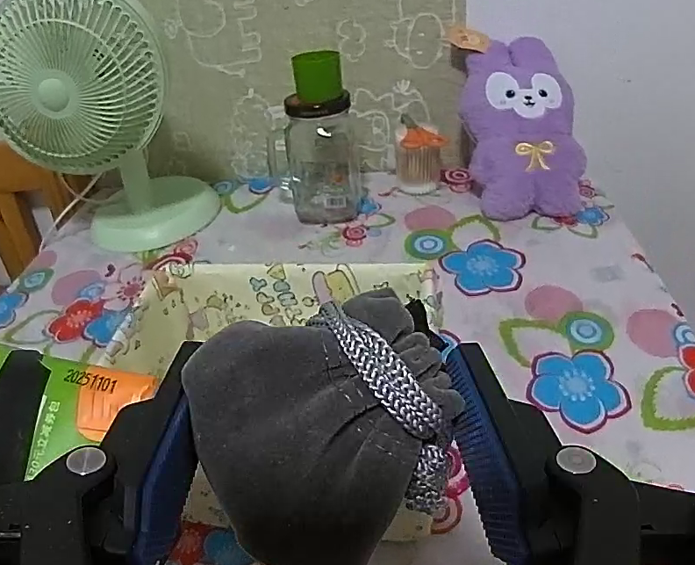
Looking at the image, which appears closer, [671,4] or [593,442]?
[593,442]

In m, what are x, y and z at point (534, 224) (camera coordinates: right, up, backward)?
(0.208, 0.061, -0.573)

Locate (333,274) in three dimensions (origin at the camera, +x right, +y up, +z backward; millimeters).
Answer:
(-9, 5, -365)

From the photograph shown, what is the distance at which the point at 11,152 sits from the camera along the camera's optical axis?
696 mm

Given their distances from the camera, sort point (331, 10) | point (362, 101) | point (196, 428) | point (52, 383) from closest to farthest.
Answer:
point (196, 428)
point (52, 383)
point (331, 10)
point (362, 101)

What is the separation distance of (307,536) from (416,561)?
225 mm

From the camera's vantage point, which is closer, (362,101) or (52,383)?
(52,383)

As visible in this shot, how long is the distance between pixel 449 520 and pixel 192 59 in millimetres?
616

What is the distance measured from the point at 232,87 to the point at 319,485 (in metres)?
0.660

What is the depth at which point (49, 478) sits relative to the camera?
71mm

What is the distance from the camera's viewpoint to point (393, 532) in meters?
0.284

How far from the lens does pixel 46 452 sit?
0.374ft

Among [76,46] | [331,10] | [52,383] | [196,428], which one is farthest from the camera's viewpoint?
[331,10]

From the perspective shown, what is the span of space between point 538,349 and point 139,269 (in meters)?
0.415

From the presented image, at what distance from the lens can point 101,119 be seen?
0.469 metres

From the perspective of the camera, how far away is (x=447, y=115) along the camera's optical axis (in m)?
0.675

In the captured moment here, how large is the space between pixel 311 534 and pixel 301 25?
0.638 meters

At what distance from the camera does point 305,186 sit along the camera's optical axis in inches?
23.00

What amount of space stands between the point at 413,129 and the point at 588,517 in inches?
23.34

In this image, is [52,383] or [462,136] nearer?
[52,383]

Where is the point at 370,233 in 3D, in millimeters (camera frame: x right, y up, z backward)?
(25, 53, -588)

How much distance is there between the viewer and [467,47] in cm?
59.2

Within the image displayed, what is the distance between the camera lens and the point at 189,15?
0.613m
